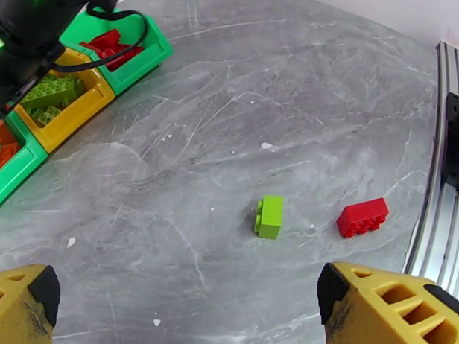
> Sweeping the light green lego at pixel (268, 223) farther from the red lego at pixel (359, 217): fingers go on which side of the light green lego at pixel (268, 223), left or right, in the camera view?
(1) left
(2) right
2
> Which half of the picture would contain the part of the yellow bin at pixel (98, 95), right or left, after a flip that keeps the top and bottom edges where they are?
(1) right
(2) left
1
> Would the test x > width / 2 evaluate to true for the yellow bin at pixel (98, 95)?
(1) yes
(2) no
2
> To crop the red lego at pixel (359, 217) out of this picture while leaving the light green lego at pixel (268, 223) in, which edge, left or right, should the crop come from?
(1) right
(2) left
1
